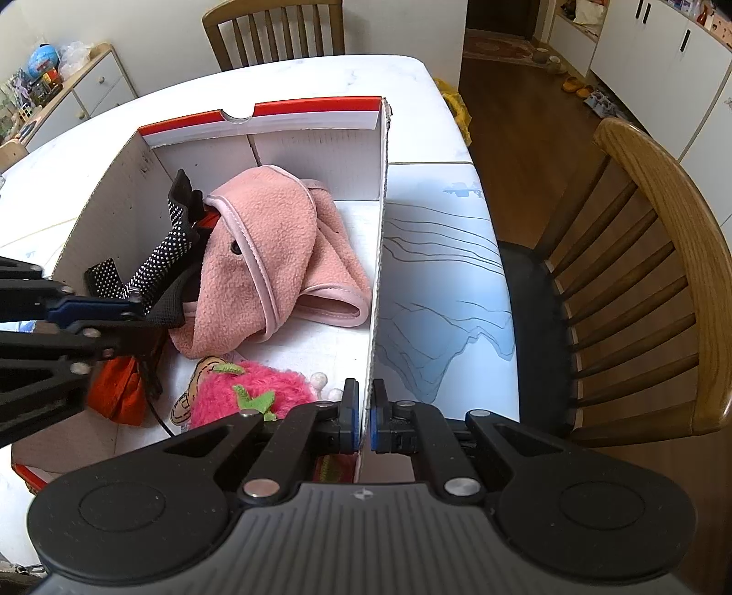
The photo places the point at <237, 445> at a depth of 3 in.
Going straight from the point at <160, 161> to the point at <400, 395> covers 11 in.
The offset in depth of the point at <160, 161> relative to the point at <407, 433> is 5 in.
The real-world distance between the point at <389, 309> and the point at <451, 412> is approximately 4 in.
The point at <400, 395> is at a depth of 9 in.
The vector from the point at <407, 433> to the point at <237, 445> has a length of 2 in.
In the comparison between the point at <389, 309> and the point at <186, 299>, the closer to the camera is the point at <186, 299>.
